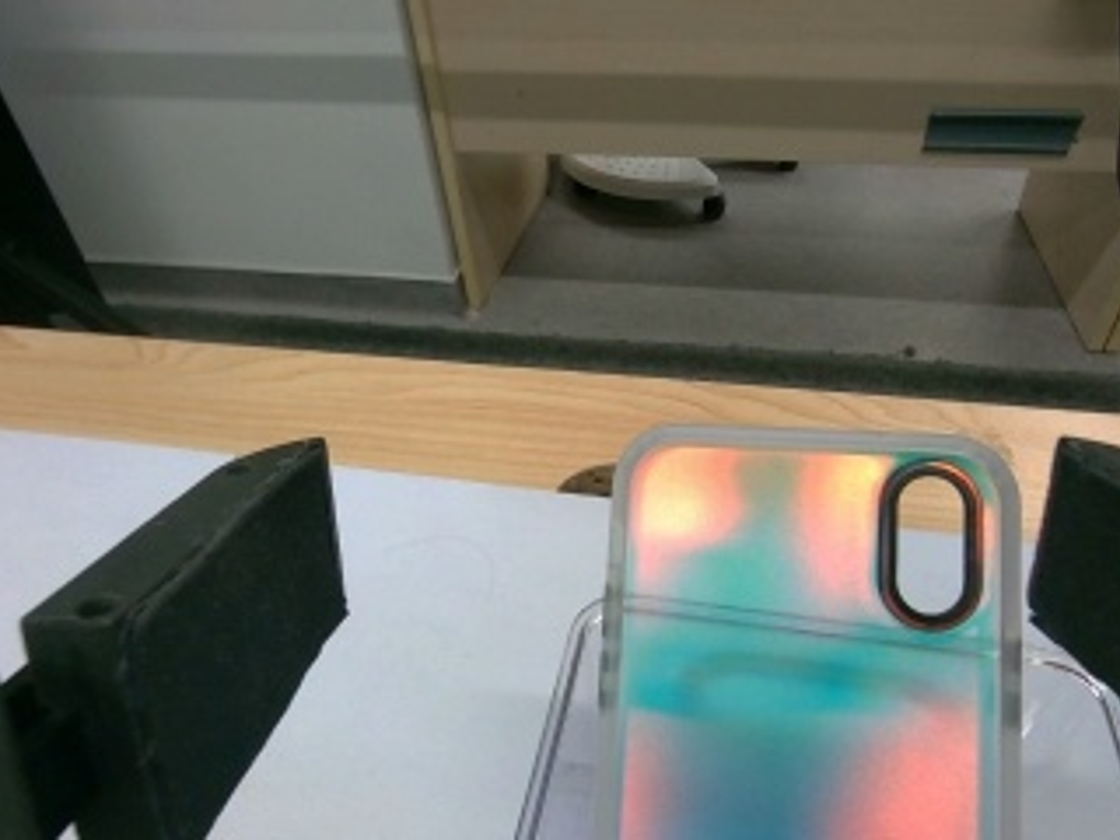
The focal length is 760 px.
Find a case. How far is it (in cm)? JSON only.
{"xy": [817, 645], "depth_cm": 14.3}
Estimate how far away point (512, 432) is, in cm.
33.3
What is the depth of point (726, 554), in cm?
14.6
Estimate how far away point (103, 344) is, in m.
0.403
